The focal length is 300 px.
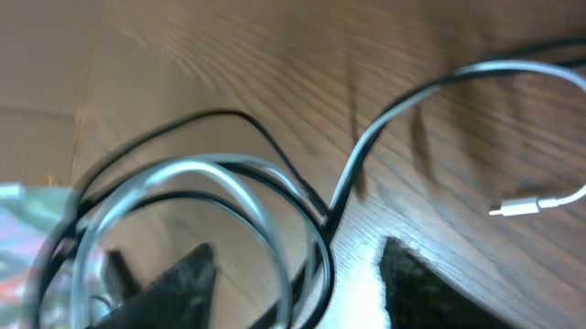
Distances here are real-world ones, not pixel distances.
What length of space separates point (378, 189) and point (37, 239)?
3.359 ft

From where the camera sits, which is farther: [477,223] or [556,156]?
[477,223]

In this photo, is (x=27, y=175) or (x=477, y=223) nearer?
(x=477, y=223)

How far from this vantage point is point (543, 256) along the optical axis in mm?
170

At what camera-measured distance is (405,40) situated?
224 mm

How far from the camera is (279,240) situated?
0.305m

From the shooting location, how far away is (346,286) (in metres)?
0.253

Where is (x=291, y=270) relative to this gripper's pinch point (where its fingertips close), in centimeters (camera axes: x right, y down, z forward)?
(0.2, 7.1, 20.0)

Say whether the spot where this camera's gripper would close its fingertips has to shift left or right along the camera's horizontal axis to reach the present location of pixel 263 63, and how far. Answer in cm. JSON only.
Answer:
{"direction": "left", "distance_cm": 2.9}

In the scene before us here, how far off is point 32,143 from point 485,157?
92.2 cm

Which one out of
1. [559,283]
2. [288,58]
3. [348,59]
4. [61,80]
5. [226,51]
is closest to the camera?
[559,283]

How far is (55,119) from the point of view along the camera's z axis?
2.370ft

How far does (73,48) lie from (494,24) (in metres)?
0.815

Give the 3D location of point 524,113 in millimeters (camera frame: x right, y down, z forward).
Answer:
(140, -30, 176)

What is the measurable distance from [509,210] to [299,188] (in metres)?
0.165

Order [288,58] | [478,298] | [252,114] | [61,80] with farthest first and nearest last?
[61,80], [252,114], [288,58], [478,298]

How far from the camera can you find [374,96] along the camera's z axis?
9.42 inches

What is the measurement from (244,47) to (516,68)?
26.6 cm

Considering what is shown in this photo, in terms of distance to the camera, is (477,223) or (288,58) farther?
(288,58)

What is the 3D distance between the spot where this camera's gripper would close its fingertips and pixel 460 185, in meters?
0.156

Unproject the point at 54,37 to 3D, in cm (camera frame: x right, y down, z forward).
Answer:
(-51.6, -27.5, 64.4)

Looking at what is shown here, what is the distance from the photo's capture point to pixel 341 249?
0.846 ft

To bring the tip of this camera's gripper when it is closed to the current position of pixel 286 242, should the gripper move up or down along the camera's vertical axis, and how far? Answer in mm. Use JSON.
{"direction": "down", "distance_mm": 45}

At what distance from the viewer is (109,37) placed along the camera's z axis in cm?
64.2

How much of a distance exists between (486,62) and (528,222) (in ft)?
0.336

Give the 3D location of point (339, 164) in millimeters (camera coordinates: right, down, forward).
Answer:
(43, 2, 260)

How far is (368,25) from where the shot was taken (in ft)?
0.801
